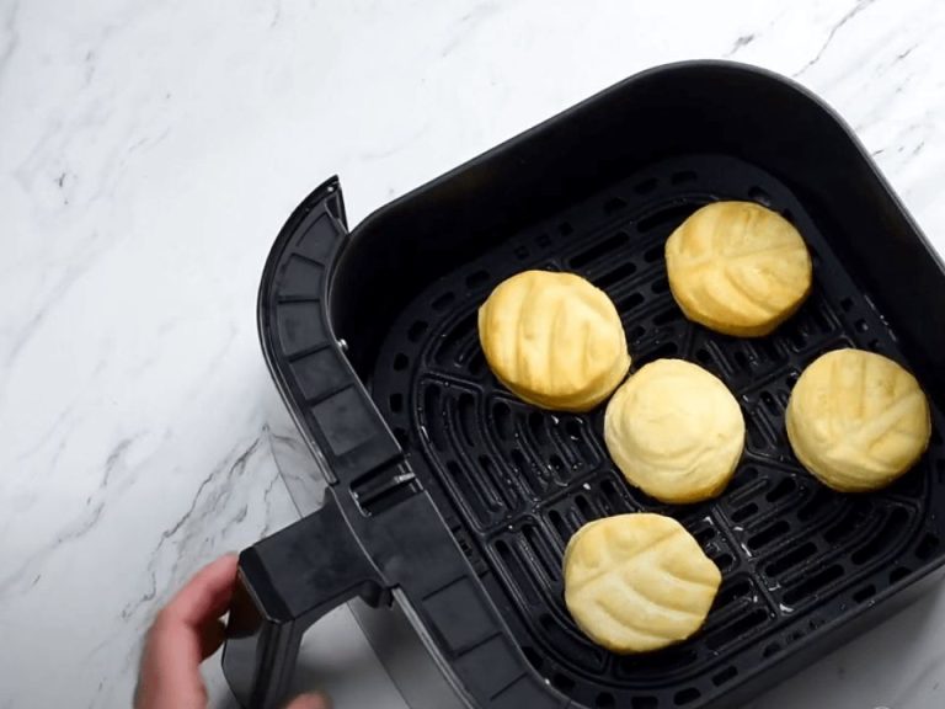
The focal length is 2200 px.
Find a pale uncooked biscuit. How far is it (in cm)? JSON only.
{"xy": [637, 581], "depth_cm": 97.4}
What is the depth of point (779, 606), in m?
0.997
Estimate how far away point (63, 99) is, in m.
1.106
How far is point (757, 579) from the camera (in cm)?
100.1
